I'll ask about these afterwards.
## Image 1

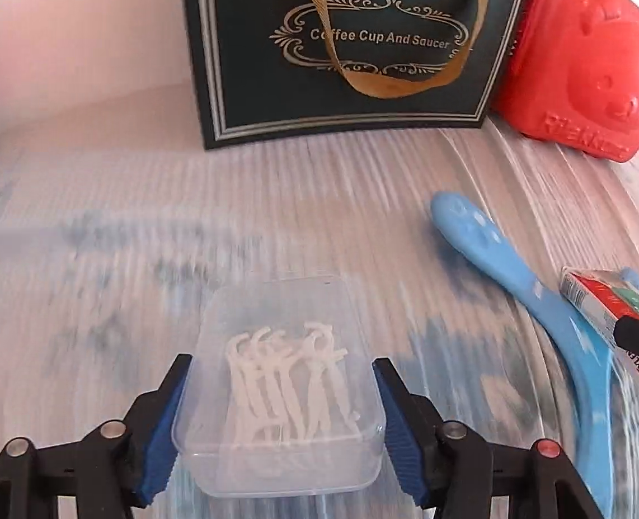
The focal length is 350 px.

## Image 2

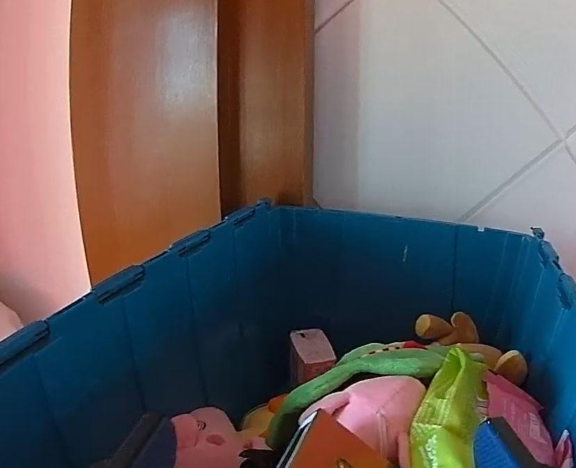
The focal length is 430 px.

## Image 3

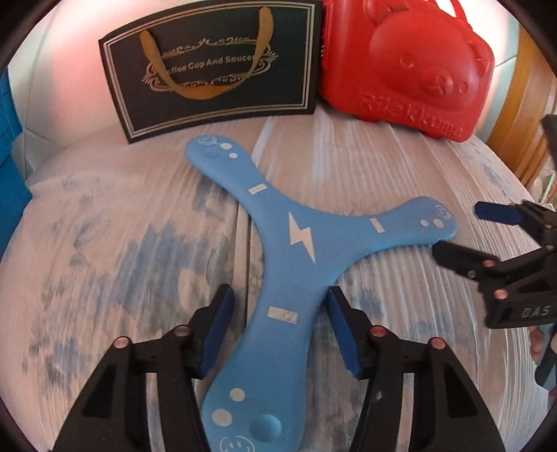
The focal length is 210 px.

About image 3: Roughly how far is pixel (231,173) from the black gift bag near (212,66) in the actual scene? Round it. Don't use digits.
Fifteen centimetres
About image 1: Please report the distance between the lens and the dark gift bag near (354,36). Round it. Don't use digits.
Twenty centimetres
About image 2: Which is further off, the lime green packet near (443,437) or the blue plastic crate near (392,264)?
The blue plastic crate
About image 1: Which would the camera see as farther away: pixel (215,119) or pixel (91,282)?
Pixel (215,119)
